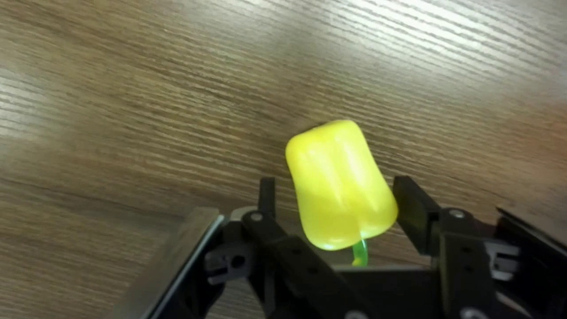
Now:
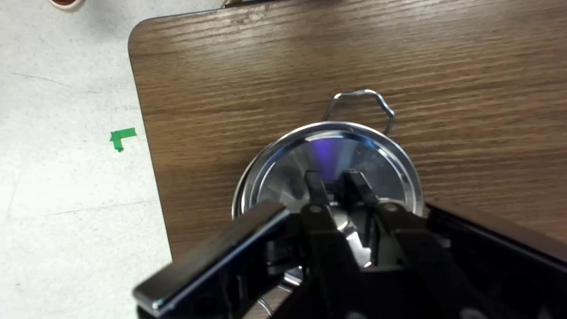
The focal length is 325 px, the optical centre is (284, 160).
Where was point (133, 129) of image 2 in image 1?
out of view
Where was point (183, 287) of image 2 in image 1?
on the gripper
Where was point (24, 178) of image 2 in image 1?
out of view
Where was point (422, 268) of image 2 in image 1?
on the gripper
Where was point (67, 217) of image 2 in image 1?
out of view
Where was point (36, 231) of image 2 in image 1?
out of view
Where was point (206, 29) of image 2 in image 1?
out of view
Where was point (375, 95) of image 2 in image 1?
out of view
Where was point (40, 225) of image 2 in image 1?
out of view
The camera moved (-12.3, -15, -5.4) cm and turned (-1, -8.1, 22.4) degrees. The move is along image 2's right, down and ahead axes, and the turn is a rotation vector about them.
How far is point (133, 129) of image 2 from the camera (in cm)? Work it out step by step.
In image 1: out of view, so can't triangulate
Depth ≈ 96.1 cm
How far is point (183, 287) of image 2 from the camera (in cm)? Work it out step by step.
In image 1: it moves with the camera, so can't triangulate
Depth ≈ 8.6 cm
